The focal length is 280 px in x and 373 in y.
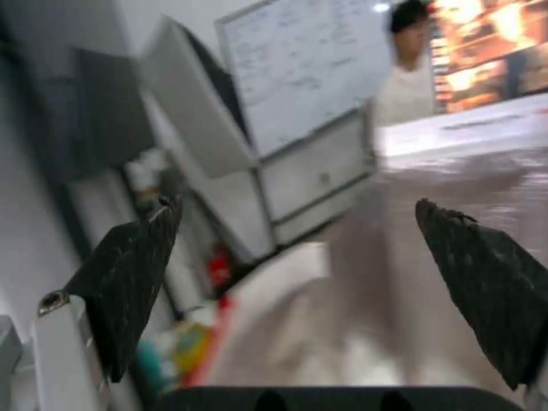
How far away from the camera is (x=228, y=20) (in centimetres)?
225.7

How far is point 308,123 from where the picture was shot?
8.641ft

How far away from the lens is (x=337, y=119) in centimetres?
272.0

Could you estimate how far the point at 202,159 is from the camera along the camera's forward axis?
1667 mm

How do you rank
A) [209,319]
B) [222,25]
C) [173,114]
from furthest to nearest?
[222,25] > [173,114] > [209,319]

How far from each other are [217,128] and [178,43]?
359 mm

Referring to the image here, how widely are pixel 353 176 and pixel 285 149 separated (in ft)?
2.723

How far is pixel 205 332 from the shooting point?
3.200 feet

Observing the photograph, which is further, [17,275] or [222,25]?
[222,25]

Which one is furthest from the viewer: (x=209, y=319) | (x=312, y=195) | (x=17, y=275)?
(x=312, y=195)

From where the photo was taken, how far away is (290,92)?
2550 millimetres

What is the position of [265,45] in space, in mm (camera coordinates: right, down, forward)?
(-87, -1038, 2387)

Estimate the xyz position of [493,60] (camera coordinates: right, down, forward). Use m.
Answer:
(0.742, -0.370, 0.929)

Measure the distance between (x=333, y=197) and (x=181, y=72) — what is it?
204.2cm

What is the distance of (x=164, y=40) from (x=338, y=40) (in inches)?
72.38

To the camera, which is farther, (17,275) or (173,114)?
(173,114)

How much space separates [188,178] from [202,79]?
1.364 m

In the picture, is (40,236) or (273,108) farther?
(273,108)

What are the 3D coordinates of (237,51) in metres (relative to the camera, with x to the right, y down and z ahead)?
(-0.322, -0.983, 2.335)

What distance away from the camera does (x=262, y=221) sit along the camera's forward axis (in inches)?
110.30

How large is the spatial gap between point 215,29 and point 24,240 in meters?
2.080

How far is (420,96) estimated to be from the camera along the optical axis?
1.609 meters

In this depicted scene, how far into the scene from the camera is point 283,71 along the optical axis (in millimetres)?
2488
